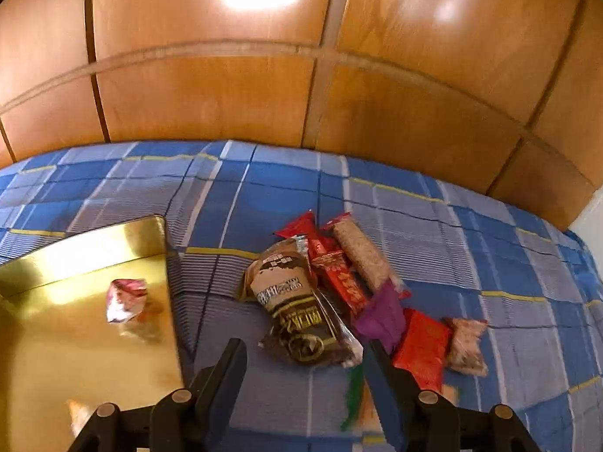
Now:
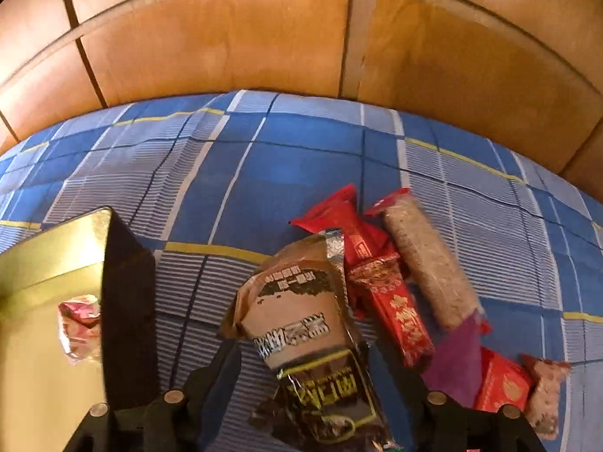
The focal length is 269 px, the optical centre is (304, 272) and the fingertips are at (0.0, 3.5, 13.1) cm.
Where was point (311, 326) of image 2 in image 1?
[291, 284]
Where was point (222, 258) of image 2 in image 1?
[229, 256]
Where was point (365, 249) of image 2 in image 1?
[321, 248]
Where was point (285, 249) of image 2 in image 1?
[272, 247]
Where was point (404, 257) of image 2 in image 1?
[346, 253]
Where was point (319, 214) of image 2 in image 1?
[291, 228]
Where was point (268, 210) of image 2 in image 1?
[257, 226]
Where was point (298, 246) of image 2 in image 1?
[280, 245]
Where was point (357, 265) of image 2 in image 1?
[316, 256]
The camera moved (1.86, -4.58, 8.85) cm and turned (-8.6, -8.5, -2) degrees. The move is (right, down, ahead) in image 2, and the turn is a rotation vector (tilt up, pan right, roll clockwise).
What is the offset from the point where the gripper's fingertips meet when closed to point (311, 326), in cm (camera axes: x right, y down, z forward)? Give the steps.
In image 1: (291, 284)
Lens distortion: small
Corrected for the turn = (291, 284) rotated by (8.6, 8.5, 2) degrees = (331, 244)
Shift in y = 244 - 326 = -82 px
Pixels from centre = 244 - 272 = -28 px
Depth = (focal length × move down - pixels from centre × move ahead) / shift = (269 × (-4.58) - (-28) × 8.85) / (-82) = (-1232.02 - (-247.8)) / (-82) = -984.22 / (-82) = 12.0 cm
Right of the camera = (x - centre x) × depth / focal length = (311 - 304) × 12.0 / 269 = 0.3 cm
Down from the camera = (y - centre y) × depth / focal length = (326 - 272) × 12.0 / 269 = 2.4 cm
Offset = (right, down, depth) - fingertips = (0.3, 2.4, 12.0) - (0.0, 3.5, 13.1) = (0.3, -1.1, -1.1) cm
Would the fingertips close on that exact spot? maybe
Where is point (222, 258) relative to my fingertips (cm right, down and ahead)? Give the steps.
In image 1: (229, 256)
Lens distortion: small
Corrected for the turn = (229, 256) rotated by (8.6, 8.5, 2) degrees = (271, 214)
Shift in x = 271 - 222 = 49 px
Pixels from centre = 271 - 304 = -33 px
Depth = (focal length × move right - pixels from centre × move ahead) / shift = (269 × 1.86 - (-33) × 8.85) / 49 = (500.34 - (-292.05)) / 49 = 792.39 / 49 = 16.2 cm
Right of the camera ≈ -5.1 cm
Down from the camera ≈ -0.9 cm
Offset = (right, down, depth) - fingertips = (-5.1, -0.9, 16.2) - (0.0, 3.5, 13.1) = (-5.1, -4.4, 3.1) cm
Would the fingertips close on that exact spot? no
